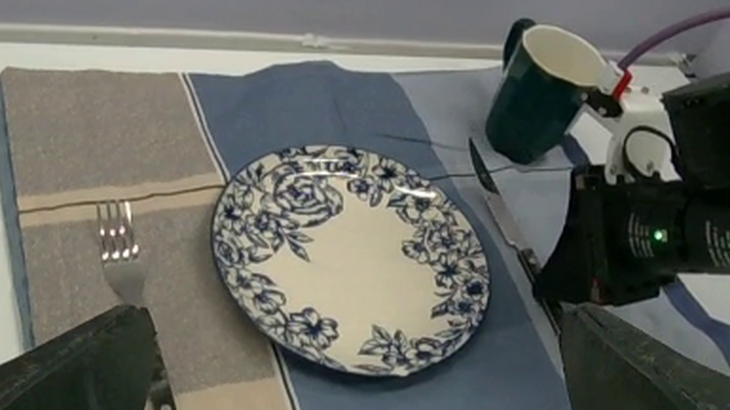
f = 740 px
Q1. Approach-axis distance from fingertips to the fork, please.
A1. 222 mm.

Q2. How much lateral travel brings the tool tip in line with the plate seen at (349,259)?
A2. Left 21 mm.

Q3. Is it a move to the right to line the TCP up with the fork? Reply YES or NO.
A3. NO.

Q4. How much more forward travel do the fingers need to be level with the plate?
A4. 260 mm.

